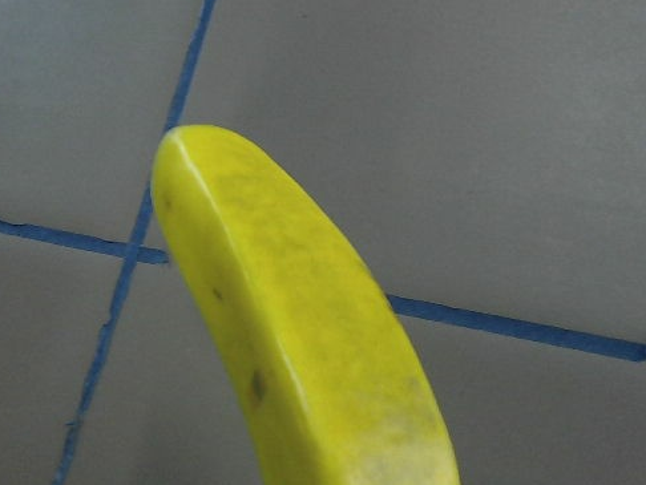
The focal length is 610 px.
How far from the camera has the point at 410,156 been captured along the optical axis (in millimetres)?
380

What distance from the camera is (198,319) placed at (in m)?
0.374

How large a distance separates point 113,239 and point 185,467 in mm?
153

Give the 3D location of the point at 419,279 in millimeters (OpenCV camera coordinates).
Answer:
(56, 22, 356)

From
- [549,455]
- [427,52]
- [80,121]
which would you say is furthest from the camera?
[80,121]

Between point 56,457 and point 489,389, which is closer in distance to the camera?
point 489,389

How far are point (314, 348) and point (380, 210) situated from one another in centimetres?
25.0

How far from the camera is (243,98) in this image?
415 millimetres

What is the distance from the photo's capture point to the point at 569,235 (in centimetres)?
34.8

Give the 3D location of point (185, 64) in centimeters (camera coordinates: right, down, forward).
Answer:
(-9.7, -12.5, 43.3)

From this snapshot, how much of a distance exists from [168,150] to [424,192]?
228 millimetres

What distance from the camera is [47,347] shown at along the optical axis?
1.272 feet

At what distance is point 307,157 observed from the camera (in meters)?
0.393

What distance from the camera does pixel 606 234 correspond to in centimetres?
34.4

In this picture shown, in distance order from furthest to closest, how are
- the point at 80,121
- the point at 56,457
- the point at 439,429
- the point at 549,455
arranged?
the point at 80,121
the point at 56,457
the point at 549,455
the point at 439,429

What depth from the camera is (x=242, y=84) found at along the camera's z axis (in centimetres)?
41.9

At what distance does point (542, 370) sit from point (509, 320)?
0.101ft

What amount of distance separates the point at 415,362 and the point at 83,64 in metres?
0.403

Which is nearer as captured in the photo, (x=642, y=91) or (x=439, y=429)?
(x=439, y=429)

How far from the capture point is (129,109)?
431mm

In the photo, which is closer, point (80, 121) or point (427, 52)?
point (427, 52)

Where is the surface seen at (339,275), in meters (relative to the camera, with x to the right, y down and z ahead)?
(0.004, 0.008, 0.147)

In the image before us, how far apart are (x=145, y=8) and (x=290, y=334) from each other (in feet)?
1.305
